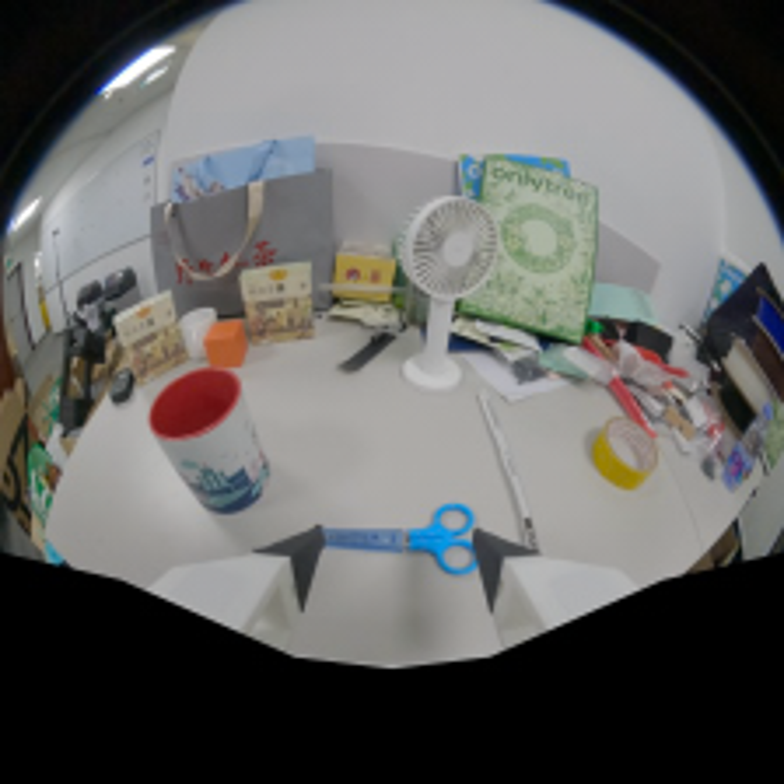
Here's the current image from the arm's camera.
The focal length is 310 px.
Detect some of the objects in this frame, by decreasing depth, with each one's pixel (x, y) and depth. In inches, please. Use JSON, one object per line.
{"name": "yellow box", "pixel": [369, 271], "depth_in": 17.8}
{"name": "green paper bag", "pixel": [540, 281], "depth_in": 16.0}
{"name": "small beige box", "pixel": [278, 302], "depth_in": 15.1}
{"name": "white cup", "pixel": [197, 323], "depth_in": 13.8}
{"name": "orange cube", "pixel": [225, 344], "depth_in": 13.8}
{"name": "gray gift bag", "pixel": [201, 250], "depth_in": 13.7}
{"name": "small beige box", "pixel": [152, 341], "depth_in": 12.7}
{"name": "yellow tape roll", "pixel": [624, 449], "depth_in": 11.1}
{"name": "white handheld fan", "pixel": [449, 246], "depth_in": 10.4}
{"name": "white mug", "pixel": [204, 425], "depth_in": 9.5}
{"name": "white pen", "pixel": [526, 523], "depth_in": 8.5}
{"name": "blue scissors", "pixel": [435, 537], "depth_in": 8.3}

